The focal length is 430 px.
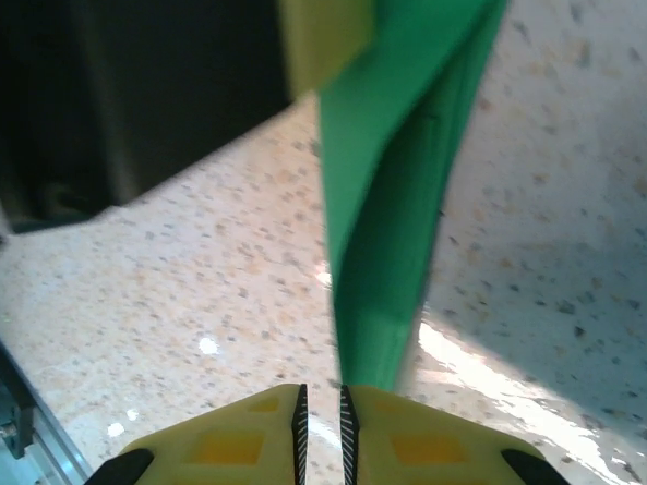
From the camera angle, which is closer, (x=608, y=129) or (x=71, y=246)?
(x=608, y=129)

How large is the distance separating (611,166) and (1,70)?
0.112 meters

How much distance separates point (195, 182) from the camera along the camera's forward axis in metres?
0.160

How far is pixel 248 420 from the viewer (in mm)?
72

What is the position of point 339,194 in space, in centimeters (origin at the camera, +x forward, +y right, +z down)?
(12.2, 0.5, -1.4)

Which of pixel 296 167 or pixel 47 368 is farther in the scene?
pixel 47 368

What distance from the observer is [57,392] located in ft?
0.933

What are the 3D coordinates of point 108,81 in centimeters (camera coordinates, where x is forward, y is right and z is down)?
(6.6, -3.4, -2.5)

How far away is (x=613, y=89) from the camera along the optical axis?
0.083 meters

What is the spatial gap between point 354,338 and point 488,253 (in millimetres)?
47

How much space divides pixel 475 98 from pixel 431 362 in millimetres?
68

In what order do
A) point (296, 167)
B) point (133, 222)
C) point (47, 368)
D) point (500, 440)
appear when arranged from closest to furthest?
point (500, 440) → point (296, 167) → point (133, 222) → point (47, 368)

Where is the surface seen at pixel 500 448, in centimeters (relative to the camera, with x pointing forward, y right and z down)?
(6.2, 2.6, 3.0)

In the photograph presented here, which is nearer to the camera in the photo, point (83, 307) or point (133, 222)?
point (133, 222)

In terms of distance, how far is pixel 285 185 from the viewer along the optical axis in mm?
135

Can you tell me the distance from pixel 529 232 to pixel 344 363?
2.62 inches

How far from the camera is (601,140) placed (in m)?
0.085

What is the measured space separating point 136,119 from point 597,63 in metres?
0.086

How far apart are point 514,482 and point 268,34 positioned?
7.6cm

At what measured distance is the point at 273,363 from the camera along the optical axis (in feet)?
0.500

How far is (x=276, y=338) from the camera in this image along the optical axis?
14.9 cm

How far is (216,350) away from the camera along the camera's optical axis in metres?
0.171

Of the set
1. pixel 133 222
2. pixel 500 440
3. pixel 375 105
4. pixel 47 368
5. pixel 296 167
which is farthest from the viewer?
pixel 47 368
